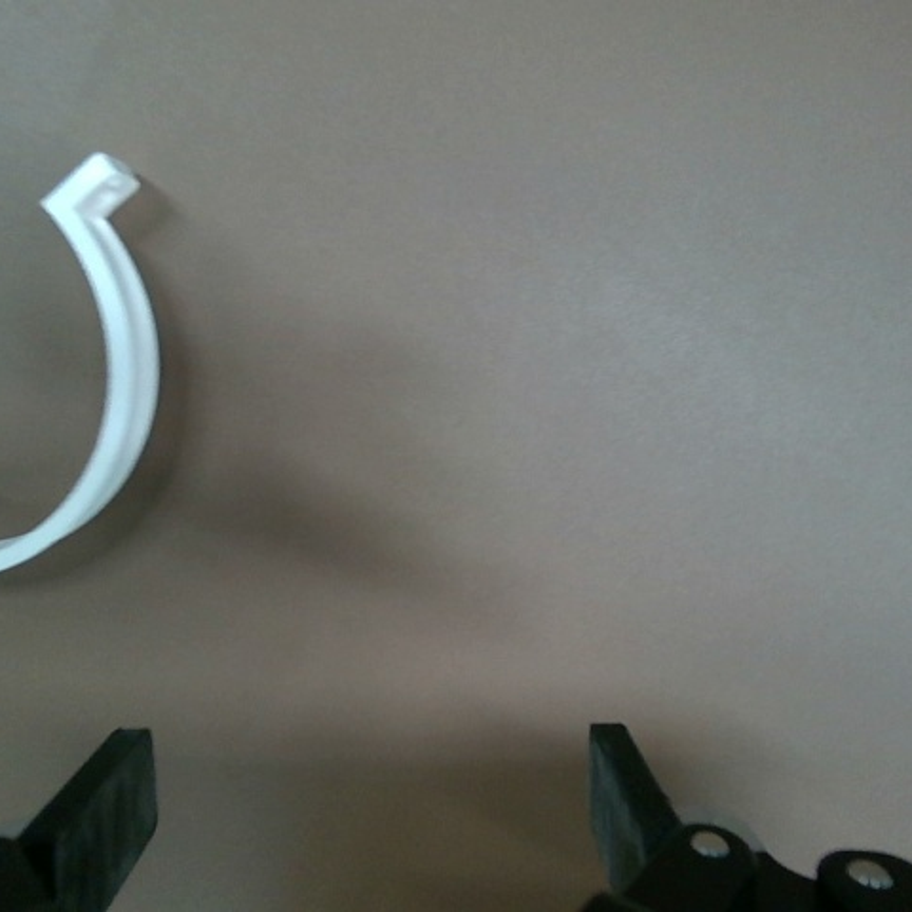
side offset from the gripper to the white curved strip at column 130, row 422 - Left 9.0 cm.
axial distance tip to the white curved strip at column 130, row 422 - 9.4 cm.
Vertical direction from the gripper's centerline to the white curved strip at column 130, row 422 in wrist view - Up.
